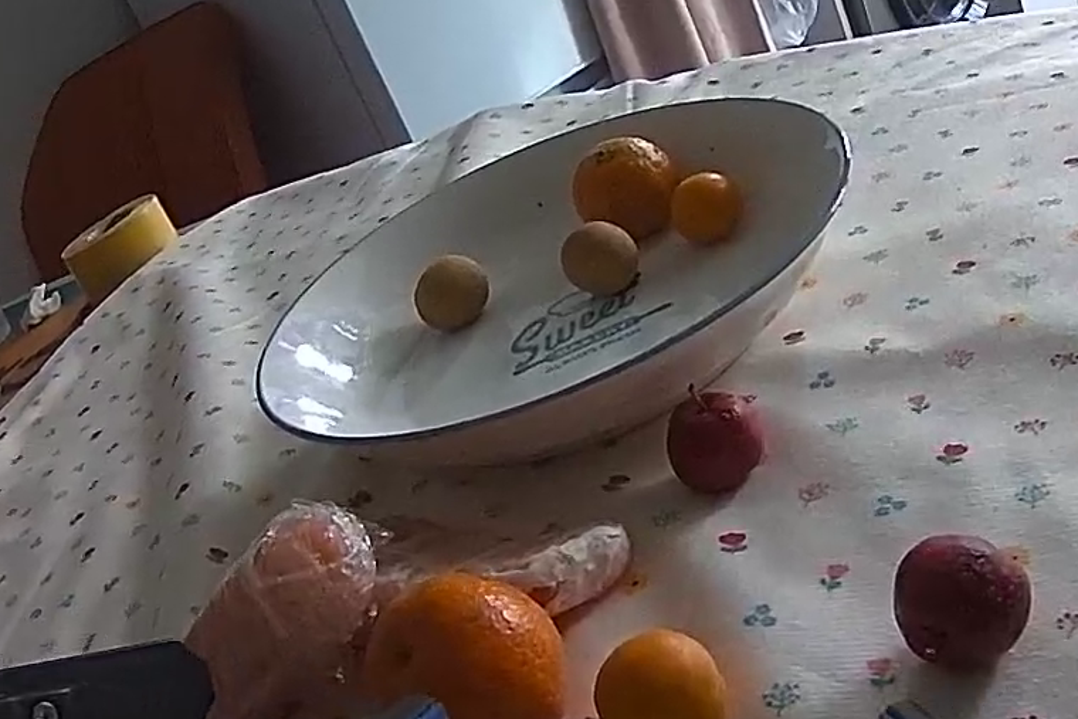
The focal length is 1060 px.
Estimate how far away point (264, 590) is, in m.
0.228
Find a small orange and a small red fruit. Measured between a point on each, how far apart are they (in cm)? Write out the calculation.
Small orange: pixel (465, 640), depth ~ 20.0 cm
Small red fruit: pixel (962, 602), depth ~ 18.3 cm
Gap in the image plane ~ 9.2 cm
Depth gap = 20.0 - 18.3 = 1.7 cm
Straight-line distance = sqrt(gap in the image plane**2 + depth gap**2) = sqrt(9.2**2 + 1.7**2) = 9.4 cm
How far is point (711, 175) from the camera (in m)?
0.352
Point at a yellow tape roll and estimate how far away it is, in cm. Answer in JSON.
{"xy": [134, 236], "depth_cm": 63.1}
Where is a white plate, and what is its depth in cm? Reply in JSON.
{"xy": [512, 358], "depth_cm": 34.6}
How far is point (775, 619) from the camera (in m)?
0.222
